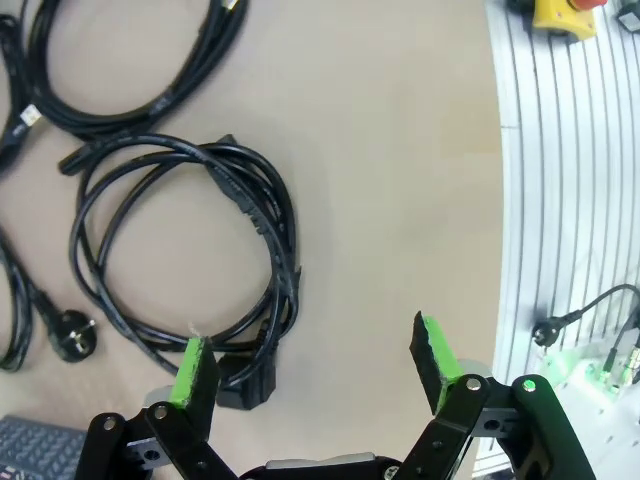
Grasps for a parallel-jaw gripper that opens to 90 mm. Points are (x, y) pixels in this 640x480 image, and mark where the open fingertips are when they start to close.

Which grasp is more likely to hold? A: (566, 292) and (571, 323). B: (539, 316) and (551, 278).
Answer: A

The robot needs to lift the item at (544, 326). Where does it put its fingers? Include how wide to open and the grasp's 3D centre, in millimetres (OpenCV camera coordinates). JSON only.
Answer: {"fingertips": [[531, 344], [542, 308]], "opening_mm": 52, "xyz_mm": [276, 105, 400]}

